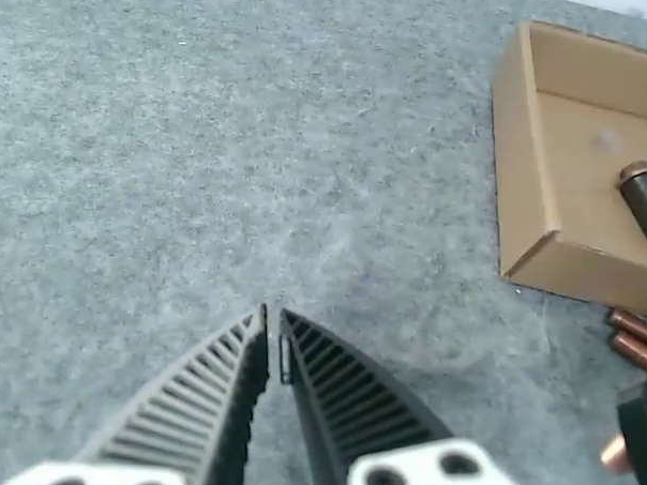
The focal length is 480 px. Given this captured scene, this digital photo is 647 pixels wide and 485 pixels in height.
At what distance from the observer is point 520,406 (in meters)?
0.18

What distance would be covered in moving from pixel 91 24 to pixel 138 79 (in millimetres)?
58

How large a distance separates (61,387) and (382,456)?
0.14 m

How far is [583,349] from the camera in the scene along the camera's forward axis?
0.20m

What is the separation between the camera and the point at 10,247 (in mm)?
196

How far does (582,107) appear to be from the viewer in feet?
1.03

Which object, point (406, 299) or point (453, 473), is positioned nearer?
point (453, 473)

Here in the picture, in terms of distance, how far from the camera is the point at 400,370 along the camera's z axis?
0.632ft

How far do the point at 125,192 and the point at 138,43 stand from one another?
4.26 inches

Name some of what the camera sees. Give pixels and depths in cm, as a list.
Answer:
- carpet (196, 146): 23.6 cm

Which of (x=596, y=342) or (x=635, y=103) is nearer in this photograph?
(x=596, y=342)

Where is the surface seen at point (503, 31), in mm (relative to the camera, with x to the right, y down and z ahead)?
(123, -143, 331)

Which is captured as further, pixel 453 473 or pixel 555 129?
pixel 555 129

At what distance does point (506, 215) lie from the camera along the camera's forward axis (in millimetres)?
234

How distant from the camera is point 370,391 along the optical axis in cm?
9.4

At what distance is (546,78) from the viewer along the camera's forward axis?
1.021 ft

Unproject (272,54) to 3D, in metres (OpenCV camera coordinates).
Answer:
(-0.030, -0.110, 0.284)
